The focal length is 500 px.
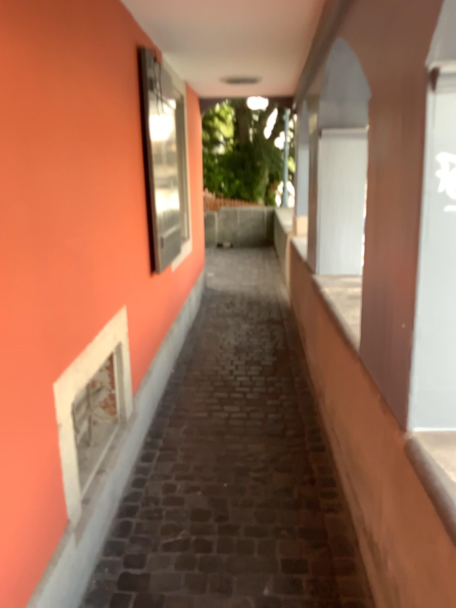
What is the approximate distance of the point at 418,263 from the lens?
4.14 ft

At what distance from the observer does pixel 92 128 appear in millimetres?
1968

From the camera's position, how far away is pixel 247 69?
401 cm

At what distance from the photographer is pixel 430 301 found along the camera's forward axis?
1283mm

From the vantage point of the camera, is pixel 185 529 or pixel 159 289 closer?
pixel 185 529

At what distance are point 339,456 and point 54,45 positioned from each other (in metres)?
1.98

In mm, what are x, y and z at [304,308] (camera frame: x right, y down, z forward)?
(555, 48, 3713)

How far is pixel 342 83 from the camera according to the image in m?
2.92

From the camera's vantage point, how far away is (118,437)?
2389 mm

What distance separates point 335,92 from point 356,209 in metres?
0.73

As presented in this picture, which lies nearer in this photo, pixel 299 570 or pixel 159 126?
pixel 299 570

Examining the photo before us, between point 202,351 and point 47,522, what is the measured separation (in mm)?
2514

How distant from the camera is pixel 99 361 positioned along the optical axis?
2.11 meters

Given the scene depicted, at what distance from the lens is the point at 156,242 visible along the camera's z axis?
313 cm

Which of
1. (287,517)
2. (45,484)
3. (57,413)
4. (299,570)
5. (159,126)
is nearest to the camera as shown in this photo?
(45,484)

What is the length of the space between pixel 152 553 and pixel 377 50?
1932 millimetres

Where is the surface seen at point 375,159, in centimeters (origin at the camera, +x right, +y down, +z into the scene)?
(48, -47, 163)

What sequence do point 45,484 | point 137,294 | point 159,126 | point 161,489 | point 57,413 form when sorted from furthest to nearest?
point 159,126 > point 137,294 > point 161,489 > point 57,413 > point 45,484

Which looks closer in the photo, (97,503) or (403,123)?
(403,123)

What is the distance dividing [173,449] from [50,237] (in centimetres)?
149

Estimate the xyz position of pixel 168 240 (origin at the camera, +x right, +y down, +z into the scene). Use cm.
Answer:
(-41, -42, 341)

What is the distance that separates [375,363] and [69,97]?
4.51 feet

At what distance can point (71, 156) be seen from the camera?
1.73 metres
